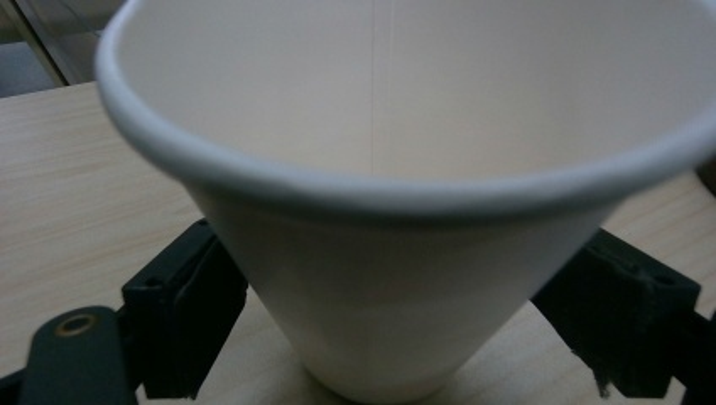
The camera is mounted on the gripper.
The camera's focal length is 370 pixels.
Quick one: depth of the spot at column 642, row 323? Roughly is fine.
It's 6 centimetres away.
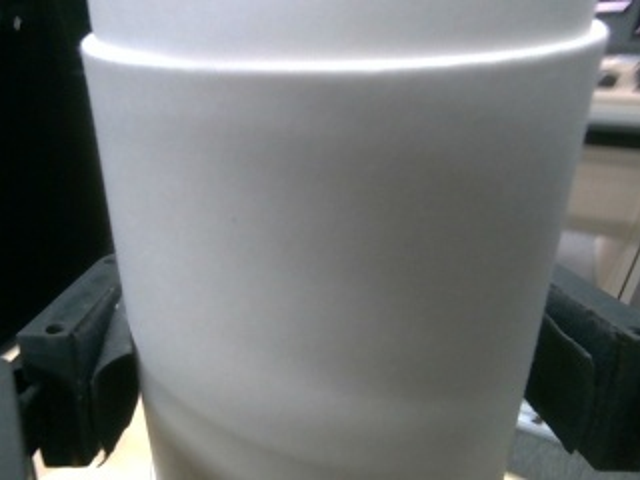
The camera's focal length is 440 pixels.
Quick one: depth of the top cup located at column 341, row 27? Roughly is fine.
It's 4 centimetres away.
